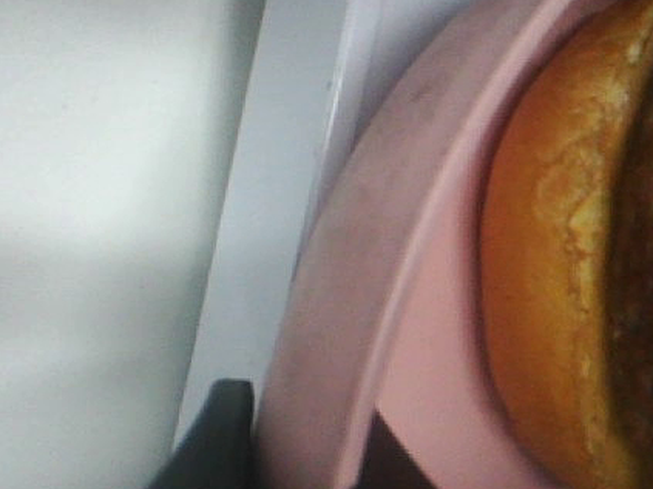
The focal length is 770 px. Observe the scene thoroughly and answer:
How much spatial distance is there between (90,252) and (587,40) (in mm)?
106

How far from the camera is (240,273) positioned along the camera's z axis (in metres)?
0.152

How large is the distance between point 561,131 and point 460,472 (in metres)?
0.067

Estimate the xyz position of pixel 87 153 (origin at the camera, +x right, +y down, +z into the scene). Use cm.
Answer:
(-5.1, -1.9, 16.1)

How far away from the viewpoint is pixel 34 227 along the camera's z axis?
0.510ft

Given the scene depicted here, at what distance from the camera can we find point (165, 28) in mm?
168

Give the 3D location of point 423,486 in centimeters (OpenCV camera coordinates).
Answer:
(1.1, 2.8, 8.9)

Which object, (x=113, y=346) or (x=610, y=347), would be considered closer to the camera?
(x=610, y=347)

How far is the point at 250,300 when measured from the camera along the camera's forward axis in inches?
5.79

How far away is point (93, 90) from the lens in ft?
0.524

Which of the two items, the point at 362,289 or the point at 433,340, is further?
the point at 433,340

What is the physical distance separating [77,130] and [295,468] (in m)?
0.098

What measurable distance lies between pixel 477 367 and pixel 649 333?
0.108 feet

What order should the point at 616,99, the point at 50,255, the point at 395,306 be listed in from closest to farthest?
the point at 395,306, the point at 616,99, the point at 50,255

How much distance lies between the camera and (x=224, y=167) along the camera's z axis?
0.183 m

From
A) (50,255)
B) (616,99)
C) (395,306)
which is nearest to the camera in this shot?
(395,306)

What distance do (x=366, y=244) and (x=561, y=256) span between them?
0.049 metres

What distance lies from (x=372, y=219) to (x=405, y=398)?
0.180 feet

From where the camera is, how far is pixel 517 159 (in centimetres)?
13.4

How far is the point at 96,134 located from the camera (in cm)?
16.1

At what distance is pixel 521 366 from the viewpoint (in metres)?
0.138

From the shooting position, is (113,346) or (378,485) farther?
(113,346)

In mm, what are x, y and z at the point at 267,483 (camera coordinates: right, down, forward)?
(-7, 28, 92)
